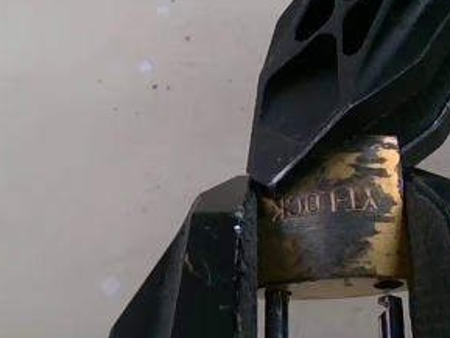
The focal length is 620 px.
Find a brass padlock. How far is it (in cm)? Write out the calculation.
Pixel: (333, 242)
Endpoints: (324, 159), (336, 296)
Size in pixels = sqrt((336 - 324)**2 + (296 - 159)**2) = 138 px
Actual size ~ 2.1 cm
Distance = focal length * actual size / size in pixels = 620 * 2.1 / 138 = 9.4 cm
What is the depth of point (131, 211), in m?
0.183
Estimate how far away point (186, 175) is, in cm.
19.1
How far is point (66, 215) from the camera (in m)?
0.182
